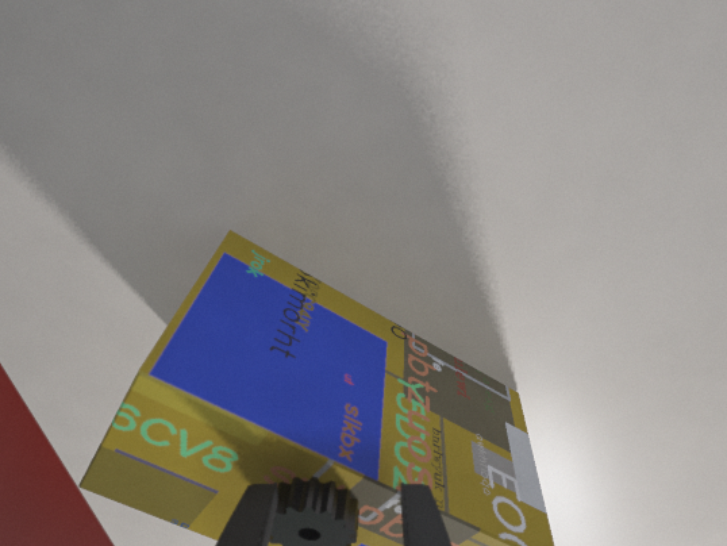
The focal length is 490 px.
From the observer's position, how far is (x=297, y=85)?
0.162m

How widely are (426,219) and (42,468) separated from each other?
74.74 inches

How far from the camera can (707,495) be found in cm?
25.7

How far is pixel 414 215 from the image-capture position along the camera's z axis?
0.184m

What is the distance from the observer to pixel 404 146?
0.170 m

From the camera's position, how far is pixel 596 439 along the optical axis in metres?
0.241

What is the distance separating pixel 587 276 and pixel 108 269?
7.71 inches

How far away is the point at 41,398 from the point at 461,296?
226mm

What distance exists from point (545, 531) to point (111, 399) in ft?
0.703

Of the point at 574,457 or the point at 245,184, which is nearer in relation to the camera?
the point at 245,184

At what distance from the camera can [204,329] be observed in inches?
5.89

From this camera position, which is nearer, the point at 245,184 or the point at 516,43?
the point at 516,43

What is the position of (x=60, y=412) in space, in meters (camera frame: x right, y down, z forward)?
(-0.164, 0.076, 0.265)

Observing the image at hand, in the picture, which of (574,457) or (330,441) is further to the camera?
(574,457)

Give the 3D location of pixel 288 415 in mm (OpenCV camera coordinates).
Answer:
(-22, 42, 144)

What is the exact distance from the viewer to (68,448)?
0.282 m

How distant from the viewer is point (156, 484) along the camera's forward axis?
154 mm
